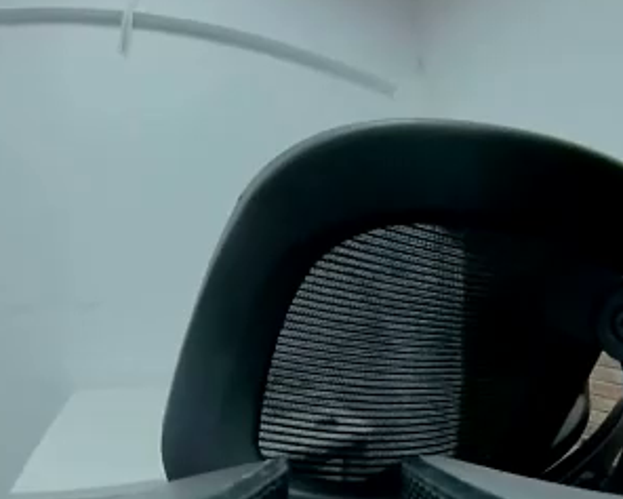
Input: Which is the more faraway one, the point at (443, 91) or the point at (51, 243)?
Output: The point at (443, 91)
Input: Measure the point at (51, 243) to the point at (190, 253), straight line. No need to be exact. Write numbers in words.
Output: Forty-nine centimetres
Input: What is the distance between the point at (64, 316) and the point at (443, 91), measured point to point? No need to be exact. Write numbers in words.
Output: One hundred ninety-five centimetres
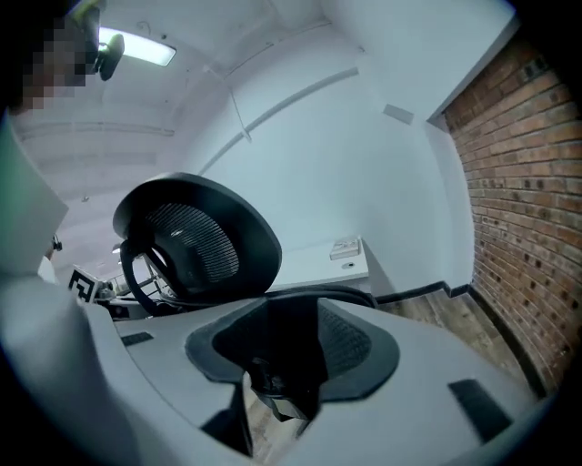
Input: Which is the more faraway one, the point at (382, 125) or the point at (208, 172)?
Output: The point at (208, 172)
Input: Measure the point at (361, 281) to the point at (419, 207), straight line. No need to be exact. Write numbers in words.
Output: Eighty-six centimetres
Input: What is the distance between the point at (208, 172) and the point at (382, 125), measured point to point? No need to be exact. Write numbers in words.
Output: Two hundred four centimetres
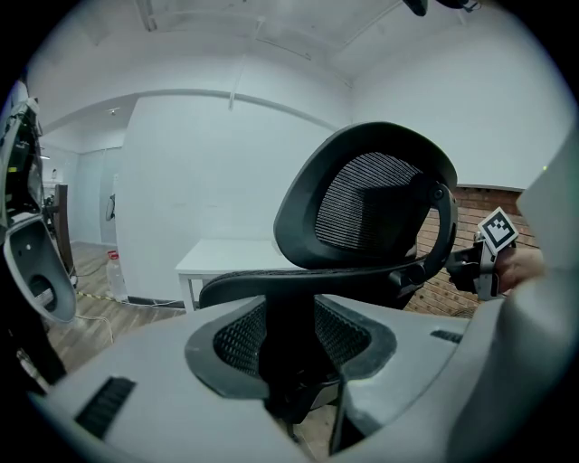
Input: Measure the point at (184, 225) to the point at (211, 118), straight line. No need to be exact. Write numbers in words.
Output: One hundred one centimetres
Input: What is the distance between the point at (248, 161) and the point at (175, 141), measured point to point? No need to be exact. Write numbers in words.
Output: Seventy centimetres
